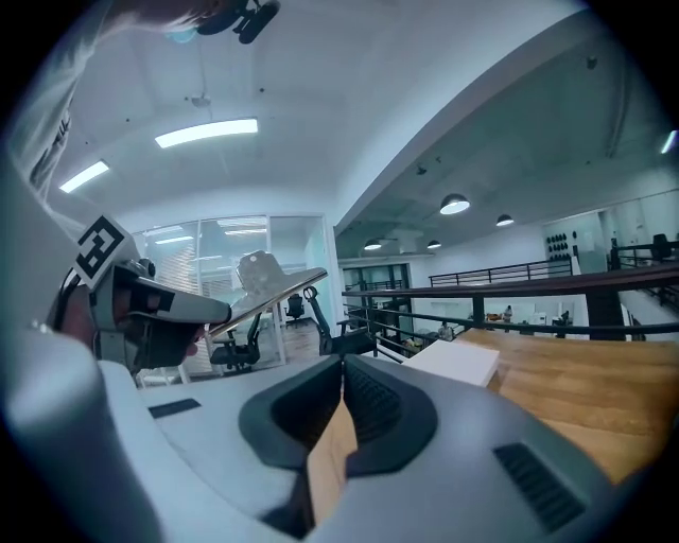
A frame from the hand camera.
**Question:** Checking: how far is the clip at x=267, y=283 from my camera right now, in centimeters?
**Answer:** The depth is 20.6 centimeters.

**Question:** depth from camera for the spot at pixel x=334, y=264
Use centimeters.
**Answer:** Close to 268.3 centimeters.

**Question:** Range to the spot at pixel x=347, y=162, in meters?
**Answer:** Roughly 2.115 meters from the viewpoint.

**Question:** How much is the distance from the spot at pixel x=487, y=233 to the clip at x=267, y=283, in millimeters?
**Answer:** Best guess: 7080 millimeters.

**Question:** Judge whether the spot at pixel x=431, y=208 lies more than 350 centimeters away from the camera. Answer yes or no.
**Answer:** yes

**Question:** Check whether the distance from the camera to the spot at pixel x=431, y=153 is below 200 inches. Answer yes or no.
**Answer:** yes

